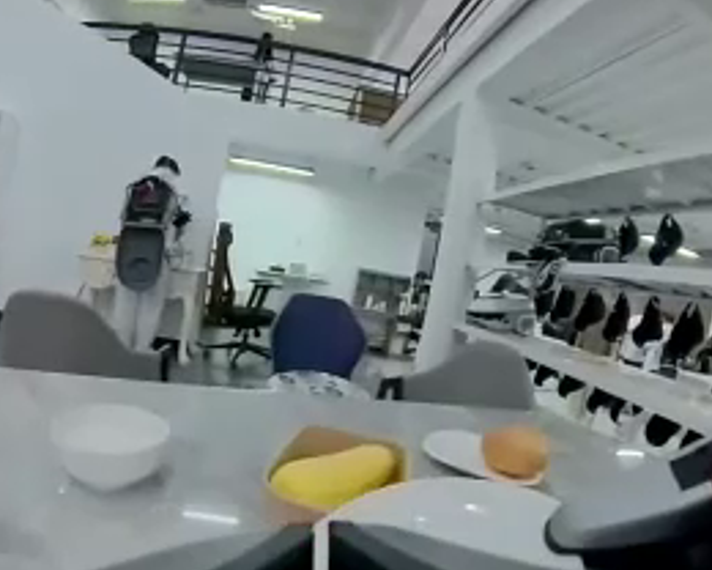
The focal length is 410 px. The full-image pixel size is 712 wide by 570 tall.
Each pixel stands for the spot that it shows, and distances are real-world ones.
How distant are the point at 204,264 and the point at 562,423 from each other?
9.854 feet

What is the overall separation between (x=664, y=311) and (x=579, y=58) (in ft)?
5.153

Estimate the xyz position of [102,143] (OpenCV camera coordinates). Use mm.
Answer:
(-2022, -1188, 2959)

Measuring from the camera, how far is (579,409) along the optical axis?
7.120 feet

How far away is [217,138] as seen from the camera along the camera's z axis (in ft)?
10.986

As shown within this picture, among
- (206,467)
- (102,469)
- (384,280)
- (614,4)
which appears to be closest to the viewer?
(102,469)

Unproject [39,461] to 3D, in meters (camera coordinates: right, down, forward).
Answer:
(-0.281, 0.153, 0.288)

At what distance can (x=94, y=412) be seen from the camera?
32.3 cm

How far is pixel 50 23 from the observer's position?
2746mm

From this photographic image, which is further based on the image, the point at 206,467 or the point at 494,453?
the point at 494,453

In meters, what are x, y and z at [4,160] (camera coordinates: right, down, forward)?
(-2.812, -1.087, 2.665)

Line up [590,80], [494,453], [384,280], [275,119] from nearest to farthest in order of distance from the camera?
[494,453] < [590,80] < [275,119] < [384,280]

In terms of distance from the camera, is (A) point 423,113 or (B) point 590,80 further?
(A) point 423,113

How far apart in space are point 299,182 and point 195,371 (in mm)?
3033

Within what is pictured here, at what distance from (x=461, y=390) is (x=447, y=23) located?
368.7cm

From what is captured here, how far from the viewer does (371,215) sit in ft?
17.422

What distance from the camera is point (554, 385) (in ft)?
7.906

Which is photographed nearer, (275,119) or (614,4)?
(614,4)

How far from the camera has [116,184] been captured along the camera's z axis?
3004 millimetres

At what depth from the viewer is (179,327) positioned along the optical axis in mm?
2956

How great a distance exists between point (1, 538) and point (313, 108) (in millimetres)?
5139

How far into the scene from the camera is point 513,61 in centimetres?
235.3

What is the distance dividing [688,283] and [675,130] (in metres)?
2.563
